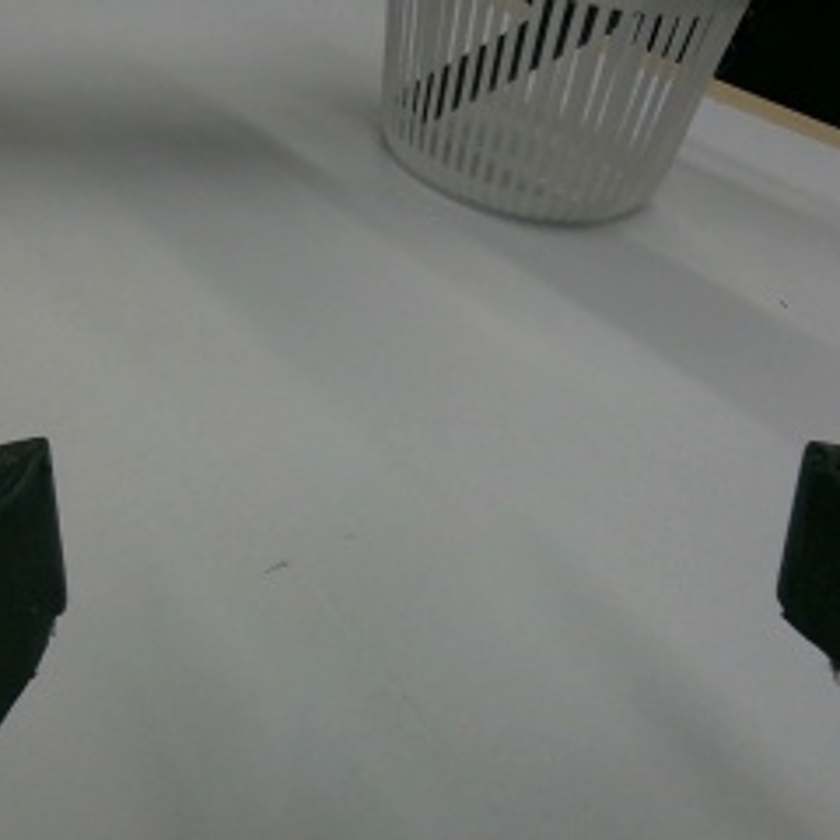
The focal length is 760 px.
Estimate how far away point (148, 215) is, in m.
0.290
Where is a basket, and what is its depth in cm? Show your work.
Location: (554, 106)
Edge pixels: (383, 112), (694, 112)
Apparent size = 694 - 383 = 311 px
Real size ≈ 12.5 cm
Distance from the camera = focal length × real size / apparent size = 760 × 12.5 / 311 = 30.5 cm
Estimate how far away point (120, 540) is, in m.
0.181
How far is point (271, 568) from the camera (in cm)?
17.8
